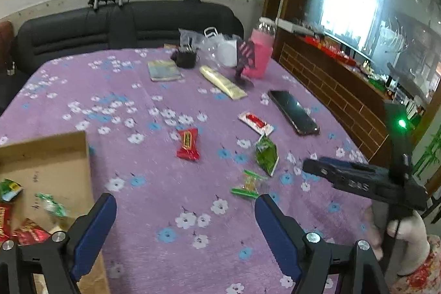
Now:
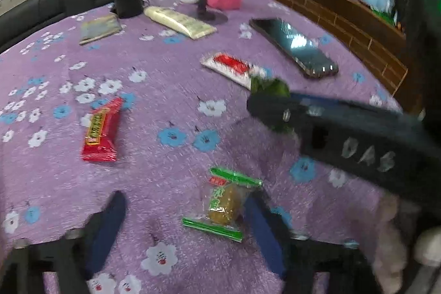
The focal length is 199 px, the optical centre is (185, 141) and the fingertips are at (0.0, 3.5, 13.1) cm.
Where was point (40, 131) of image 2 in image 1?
[137, 134]
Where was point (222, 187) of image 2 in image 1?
[250, 177]
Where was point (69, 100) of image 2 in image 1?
[158, 120]
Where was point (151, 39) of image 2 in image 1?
[205, 92]
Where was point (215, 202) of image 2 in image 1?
[247, 181]
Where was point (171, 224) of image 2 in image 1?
[225, 191]
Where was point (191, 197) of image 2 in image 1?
[234, 181]
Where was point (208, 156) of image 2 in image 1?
[242, 165]
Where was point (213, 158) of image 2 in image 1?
[244, 166]
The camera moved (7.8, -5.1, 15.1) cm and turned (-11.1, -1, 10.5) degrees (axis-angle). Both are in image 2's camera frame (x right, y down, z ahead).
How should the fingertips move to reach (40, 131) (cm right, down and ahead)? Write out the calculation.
Match in image 1: (137, 134)
Lens distortion: too large to triangulate
Depth ≈ 17.7 cm
Right of the camera ≈ -16.0 cm
Down from the camera ≈ -1.0 cm
From the fingertips = (right, down, depth) - fingertips = (-16.0, -1.0, 17.7) - (0.0, 3.5, 13.1) = (-16.0, -4.5, 4.6) cm
Between the fingers? no
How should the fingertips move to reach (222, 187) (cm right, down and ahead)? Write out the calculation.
Match in image 1: (250, 177)
Lens distortion: small
Corrected for the turn = (250, 177) rotated by (11.1, 1, -10.5) degrees = (255, 126)
Parallax in y = 126 - 187 = -61 px
Pixels from centre = 126 - 141 = -15 px
Depth = (focal length * move down - pixels from centre * move ahead) / parallax = (199 * (-5.1) - (-15) * 15.1) / (-61) = (-1014.9 - (-226.5)) / (-61) = -788.4 / (-61) = 12.9 cm
Right of the camera = (x - centre x) * depth / focal length = (222 - 185) * 12.9 / 199 = 2.4 cm
Down from the camera = (y - centre y) * depth / focal length = (187 - 141) * 12.9 / 199 = 3.0 cm
From the fingertips = (right, down, depth) - fingertips = (2.4, 3.0, 12.9) - (0.0, 3.5, 13.1) = (2.4, -0.5, -0.2) cm
Between the fingers? maybe
